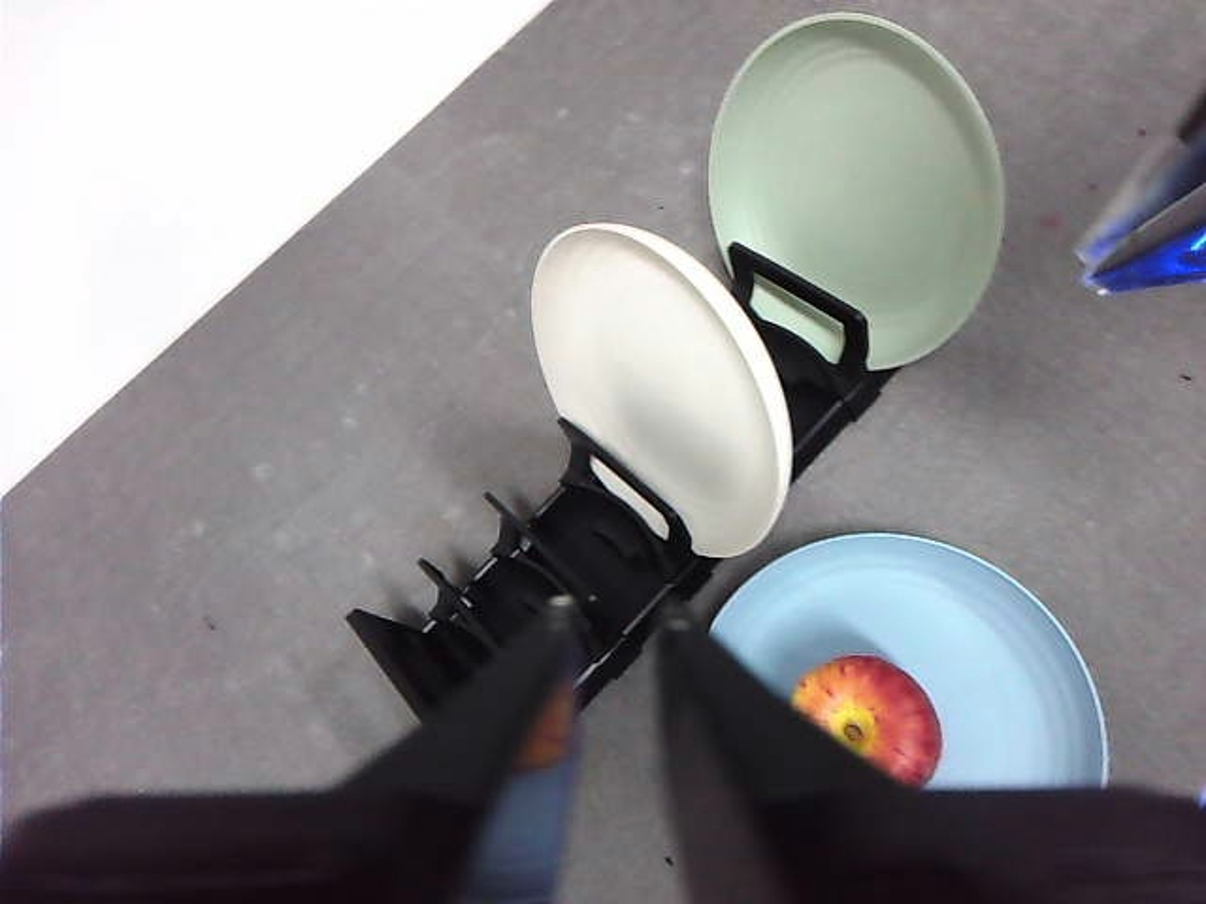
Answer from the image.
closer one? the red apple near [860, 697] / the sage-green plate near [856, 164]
The red apple
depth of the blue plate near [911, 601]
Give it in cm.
46.7 cm
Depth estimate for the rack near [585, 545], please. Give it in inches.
21.3 in
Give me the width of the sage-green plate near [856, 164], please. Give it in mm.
184 mm
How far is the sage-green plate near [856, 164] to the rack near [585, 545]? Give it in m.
0.278 m
